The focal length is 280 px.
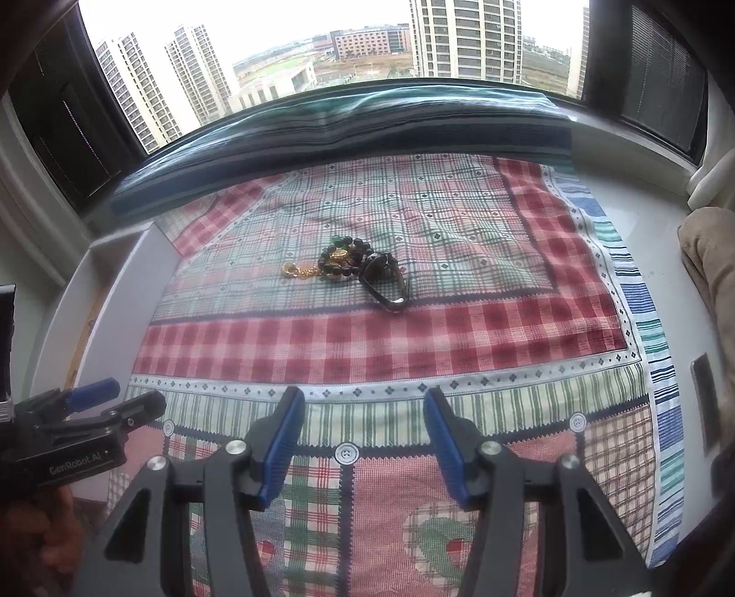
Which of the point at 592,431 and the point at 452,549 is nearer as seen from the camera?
the point at 452,549

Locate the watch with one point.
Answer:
(386, 278)

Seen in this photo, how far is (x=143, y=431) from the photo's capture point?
28.6cm

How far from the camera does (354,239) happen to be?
37.5cm

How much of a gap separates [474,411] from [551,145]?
1.794ft

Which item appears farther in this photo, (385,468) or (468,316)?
(468,316)

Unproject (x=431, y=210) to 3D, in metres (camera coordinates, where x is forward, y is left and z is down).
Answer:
(0.395, -0.103, -0.162)

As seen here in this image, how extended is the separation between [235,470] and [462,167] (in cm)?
51.8

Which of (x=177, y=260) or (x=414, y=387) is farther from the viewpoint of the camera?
(x=177, y=260)

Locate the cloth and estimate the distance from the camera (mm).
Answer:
[381, 331], 309 mm

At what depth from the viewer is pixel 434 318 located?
0.31m

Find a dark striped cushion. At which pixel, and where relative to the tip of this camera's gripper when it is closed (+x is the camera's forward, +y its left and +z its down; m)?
(345,138), offset (0.326, 0.034, -0.374)

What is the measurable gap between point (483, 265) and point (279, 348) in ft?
0.88

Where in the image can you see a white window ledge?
[666, 257]

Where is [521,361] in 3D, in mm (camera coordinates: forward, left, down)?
(265, -169, 46)

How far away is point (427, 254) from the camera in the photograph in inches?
13.90

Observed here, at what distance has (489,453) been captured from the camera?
0.07 metres

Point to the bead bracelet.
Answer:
[342,262]

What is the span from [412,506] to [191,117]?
3.034 feet

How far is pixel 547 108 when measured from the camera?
35.7 cm

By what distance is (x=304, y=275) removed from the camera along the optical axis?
1.204 feet

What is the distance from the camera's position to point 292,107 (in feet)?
1.33
